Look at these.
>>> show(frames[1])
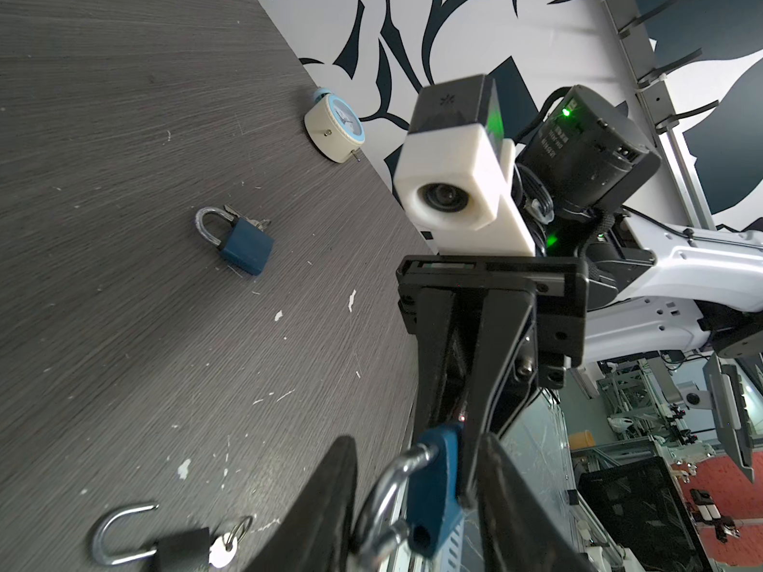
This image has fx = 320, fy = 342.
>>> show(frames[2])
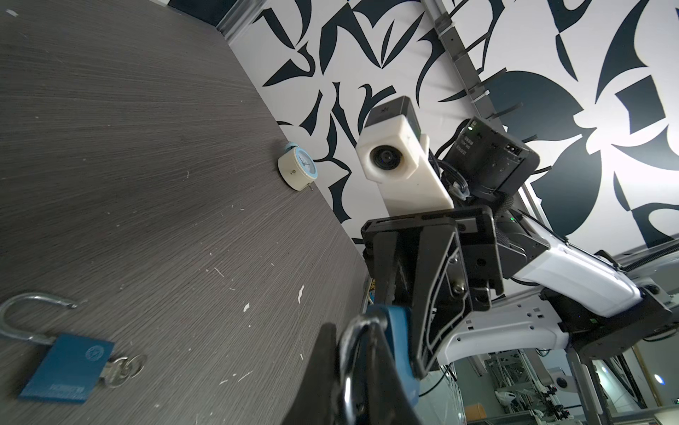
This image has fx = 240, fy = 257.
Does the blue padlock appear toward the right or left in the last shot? Left
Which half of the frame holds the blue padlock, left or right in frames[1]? Left
